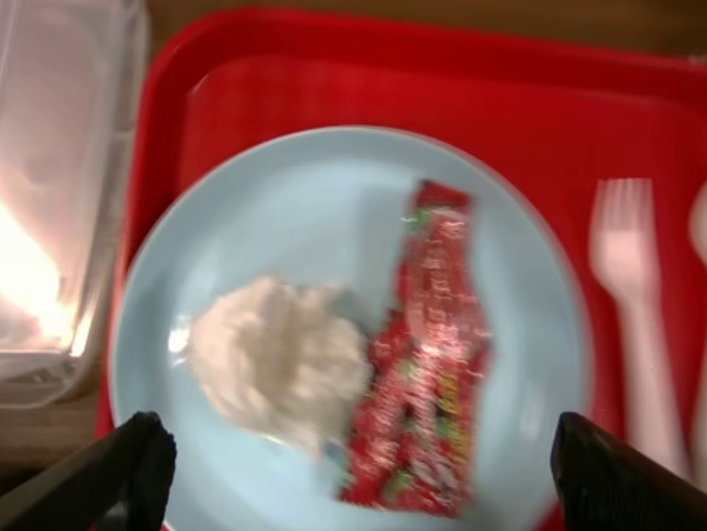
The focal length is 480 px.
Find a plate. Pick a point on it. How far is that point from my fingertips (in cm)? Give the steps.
Where the fingertips would meet: at (360, 439), depth ~ 9.5 cm
Plate: at (292, 214), depth ~ 21.2 cm
Ahead = object depth - fingertip depth = 21.2 - 9.5 = 11.7 cm
Right of the fingertips ~ -3.1 cm
Down from the fingertips ~ -5.8 cm
Distance = sqrt(ahead**2 + right**2 + down**2) = sqrt(11.7**2 + (-3.1)**2 + (-5.8)**2) = 13.4 cm
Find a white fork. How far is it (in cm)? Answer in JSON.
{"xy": [624, 260], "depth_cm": 22.3}
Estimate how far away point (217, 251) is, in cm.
20.5
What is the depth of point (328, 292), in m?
0.208
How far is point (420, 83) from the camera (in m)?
0.231
